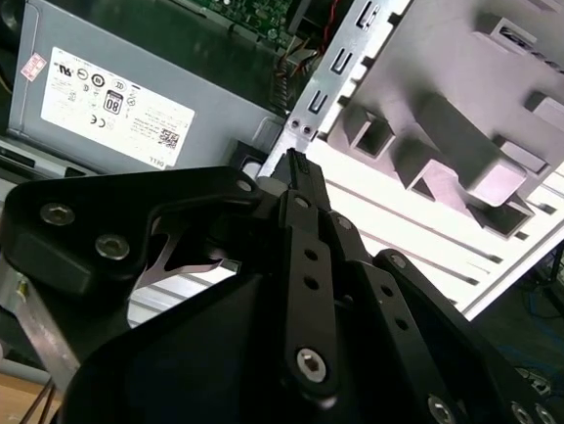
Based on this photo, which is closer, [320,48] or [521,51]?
[320,48]

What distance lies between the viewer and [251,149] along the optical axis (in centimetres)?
21.3

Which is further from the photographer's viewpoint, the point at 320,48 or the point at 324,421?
the point at 320,48

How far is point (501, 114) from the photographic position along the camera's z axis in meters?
0.36

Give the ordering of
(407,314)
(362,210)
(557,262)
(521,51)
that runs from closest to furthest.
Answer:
(407,314) → (521,51) → (362,210) → (557,262)

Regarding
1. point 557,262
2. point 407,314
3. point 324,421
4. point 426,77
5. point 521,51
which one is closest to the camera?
point 324,421

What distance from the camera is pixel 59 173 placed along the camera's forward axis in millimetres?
217

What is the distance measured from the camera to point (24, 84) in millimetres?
198

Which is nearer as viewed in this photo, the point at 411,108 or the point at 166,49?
the point at 166,49

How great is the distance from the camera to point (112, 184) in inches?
3.52

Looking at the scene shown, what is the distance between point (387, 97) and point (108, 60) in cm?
24.8

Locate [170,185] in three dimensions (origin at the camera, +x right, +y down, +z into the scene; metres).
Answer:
(-0.029, -0.007, 0.099)

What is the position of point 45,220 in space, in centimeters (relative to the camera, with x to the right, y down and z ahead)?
(-4.5, 0.2, 7.2)

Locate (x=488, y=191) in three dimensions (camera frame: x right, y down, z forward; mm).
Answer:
(129, -13, 245)

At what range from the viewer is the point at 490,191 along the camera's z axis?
0.805 feet

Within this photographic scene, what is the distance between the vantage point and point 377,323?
8.3 cm

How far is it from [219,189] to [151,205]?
22mm

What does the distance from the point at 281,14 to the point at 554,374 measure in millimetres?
2281

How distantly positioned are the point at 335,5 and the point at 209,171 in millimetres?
110

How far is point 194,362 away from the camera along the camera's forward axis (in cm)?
6.4

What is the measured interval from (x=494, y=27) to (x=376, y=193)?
18.2 centimetres

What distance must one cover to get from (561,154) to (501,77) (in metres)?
0.11

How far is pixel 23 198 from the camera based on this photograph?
0.07 metres
